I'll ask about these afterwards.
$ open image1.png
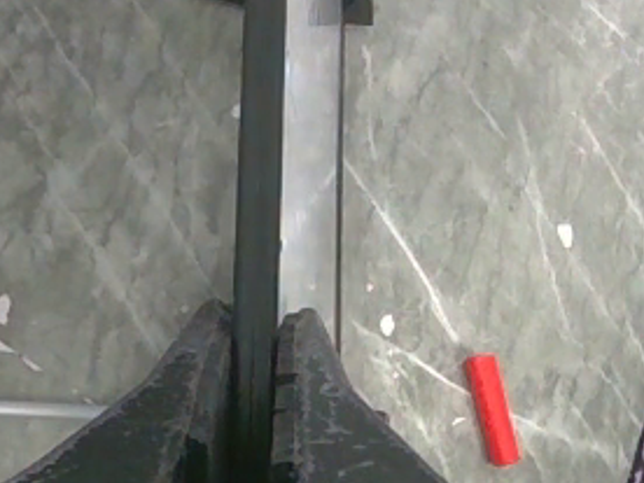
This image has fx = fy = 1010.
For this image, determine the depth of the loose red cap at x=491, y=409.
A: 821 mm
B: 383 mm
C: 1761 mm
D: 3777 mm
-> B: 383 mm
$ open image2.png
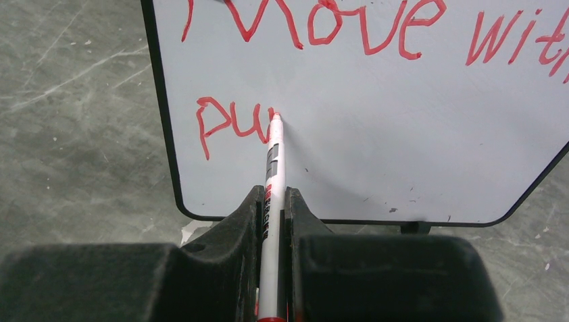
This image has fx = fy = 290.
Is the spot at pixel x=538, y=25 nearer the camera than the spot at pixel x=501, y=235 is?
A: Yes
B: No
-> A: Yes
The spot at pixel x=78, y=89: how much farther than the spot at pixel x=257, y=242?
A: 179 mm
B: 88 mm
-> A: 179 mm
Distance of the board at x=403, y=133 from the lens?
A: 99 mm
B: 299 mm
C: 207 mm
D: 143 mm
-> C: 207 mm
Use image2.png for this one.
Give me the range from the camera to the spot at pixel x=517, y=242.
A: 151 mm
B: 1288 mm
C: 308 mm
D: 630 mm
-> C: 308 mm
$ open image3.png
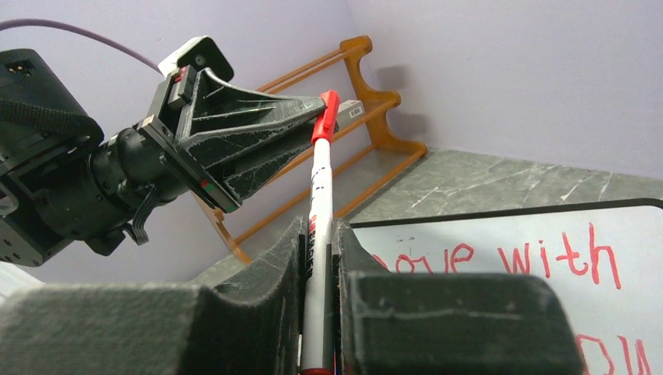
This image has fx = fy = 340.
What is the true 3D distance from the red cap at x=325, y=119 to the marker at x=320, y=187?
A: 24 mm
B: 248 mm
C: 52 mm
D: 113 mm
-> C: 52 mm
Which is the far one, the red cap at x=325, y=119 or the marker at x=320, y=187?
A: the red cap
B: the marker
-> A: the red cap
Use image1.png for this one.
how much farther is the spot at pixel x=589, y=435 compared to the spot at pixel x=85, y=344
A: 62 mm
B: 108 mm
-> B: 108 mm
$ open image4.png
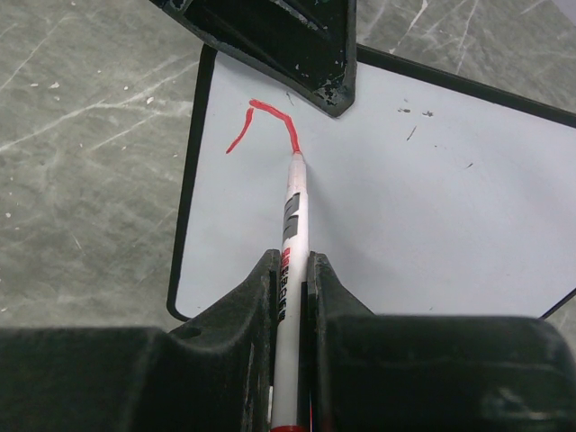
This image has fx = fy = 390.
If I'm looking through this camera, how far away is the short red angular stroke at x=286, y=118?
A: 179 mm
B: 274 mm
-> A: 179 mm
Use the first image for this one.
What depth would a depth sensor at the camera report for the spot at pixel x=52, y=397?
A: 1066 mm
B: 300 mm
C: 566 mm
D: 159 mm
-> B: 300 mm
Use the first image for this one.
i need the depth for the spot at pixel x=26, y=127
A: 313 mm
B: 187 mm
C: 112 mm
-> A: 313 mm
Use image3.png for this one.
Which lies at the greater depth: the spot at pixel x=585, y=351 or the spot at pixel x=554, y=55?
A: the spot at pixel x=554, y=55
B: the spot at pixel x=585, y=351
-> A: the spot at pixel x=554, y=55
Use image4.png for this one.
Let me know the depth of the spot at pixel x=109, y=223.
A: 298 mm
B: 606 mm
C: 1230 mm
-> A: 298 mm
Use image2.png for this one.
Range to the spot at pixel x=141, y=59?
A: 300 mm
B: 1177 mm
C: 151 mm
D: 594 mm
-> A: 300 mm
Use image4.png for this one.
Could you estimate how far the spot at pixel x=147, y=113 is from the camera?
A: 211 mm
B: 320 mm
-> B: 320 mm
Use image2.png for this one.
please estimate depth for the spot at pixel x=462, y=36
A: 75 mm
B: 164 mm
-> B: 164 mm
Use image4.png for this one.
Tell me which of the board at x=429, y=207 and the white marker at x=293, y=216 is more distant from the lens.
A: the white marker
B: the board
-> B: the board
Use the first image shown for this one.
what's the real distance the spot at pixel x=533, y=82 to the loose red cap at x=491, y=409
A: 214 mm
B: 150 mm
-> B: 150 mm
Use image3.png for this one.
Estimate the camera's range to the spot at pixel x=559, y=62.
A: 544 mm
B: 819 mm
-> A: 544 mm
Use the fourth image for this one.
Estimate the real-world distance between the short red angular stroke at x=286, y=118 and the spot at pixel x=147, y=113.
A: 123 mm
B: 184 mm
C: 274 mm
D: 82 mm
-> B: 184 mm
